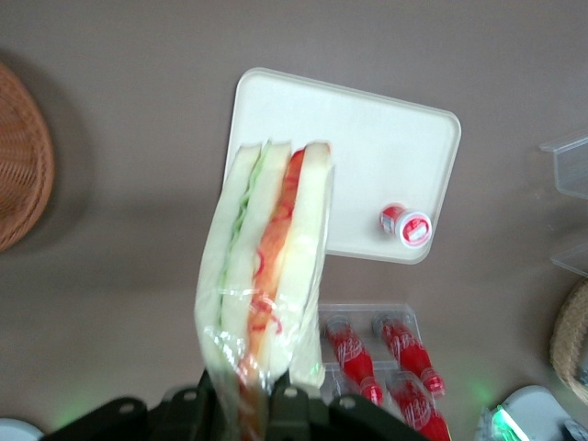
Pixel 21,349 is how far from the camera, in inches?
22.7 inches
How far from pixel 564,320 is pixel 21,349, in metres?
1.005 metres
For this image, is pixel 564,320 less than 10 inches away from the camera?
no
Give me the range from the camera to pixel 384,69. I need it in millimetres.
560 millimetres
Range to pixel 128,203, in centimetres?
54.8 centimetres
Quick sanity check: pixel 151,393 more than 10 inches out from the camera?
yes
